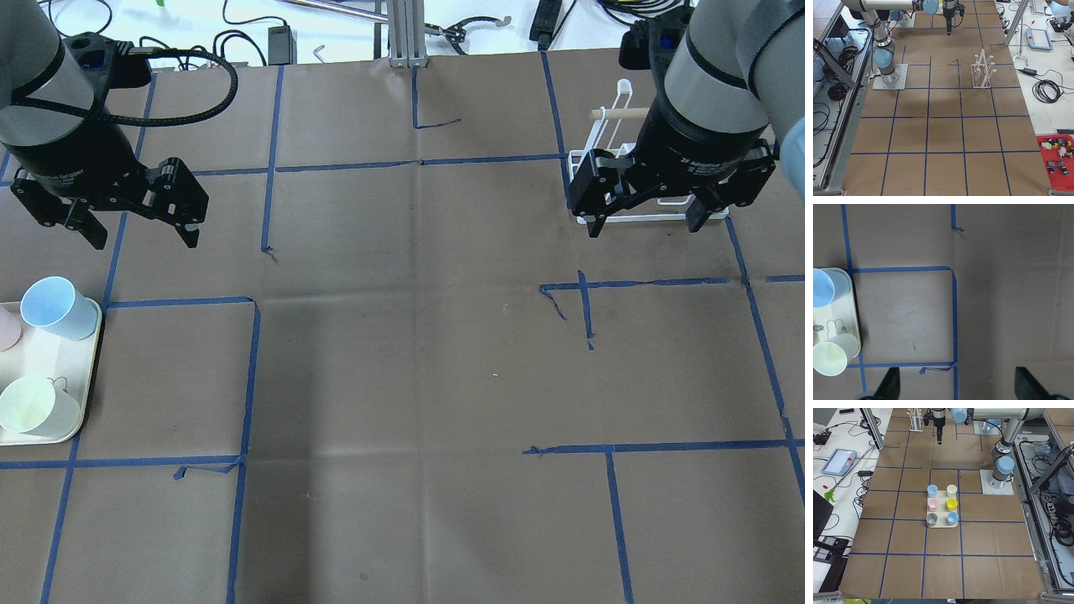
How far to go forward till I'm level with the blue cup at pixel (825, 287) (cm)?
=> 28.1 centimetres.
Is the white cup at pixel (834, 355) beyond where the jaws end up after a 10 centimetres advance along their pointing direction? Yes or no?
=> Yes.
Which way and how far, horizontally and vertically, to line the fingers up with the blue cup at pixel (825, 287) (cm)?
=> Roughly 28.8 centimetres left and 6.0 centimetres up.
